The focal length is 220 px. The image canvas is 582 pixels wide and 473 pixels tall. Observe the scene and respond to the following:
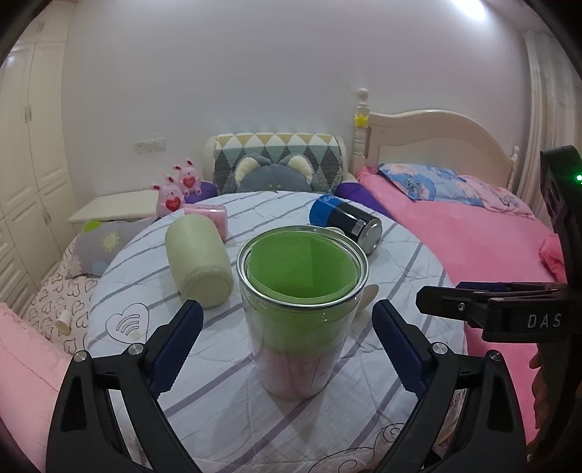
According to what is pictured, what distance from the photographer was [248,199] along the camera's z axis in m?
0.497

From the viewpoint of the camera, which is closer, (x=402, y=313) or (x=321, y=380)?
(x=321, y=380)

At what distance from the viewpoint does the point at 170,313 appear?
222 mm

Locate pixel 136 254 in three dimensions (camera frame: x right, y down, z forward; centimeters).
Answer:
(-24.6, 2.5, 31.0)

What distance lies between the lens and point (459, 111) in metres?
1.028

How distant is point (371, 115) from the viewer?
3.471 feet

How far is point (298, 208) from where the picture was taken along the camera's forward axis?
46.4 centimetres

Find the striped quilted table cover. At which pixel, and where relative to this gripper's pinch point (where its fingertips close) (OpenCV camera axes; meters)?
[226, 411], offset (-0.049, 0.105, 0.007)

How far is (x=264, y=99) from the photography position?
1055 mm

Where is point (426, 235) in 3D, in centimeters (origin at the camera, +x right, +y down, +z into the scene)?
(49.0, -1.5, 67.6)

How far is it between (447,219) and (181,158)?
1.466m

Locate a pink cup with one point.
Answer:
(209, 215)

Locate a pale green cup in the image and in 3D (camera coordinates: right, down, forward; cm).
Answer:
(198, 260), at (-9.0, 2.2, 21.7)

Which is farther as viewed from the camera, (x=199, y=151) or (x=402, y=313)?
(x=199, y=151)

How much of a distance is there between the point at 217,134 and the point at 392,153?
1049 millimetres

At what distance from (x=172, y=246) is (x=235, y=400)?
18.0 cm

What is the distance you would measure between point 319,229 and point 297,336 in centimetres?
6.6

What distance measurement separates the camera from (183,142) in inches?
45.72

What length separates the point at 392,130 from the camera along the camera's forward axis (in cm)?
111.0

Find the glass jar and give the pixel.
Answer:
(299, 312)

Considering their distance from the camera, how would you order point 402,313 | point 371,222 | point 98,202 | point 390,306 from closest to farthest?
point 390,306, point 402,313, point 371,222, point 98,202
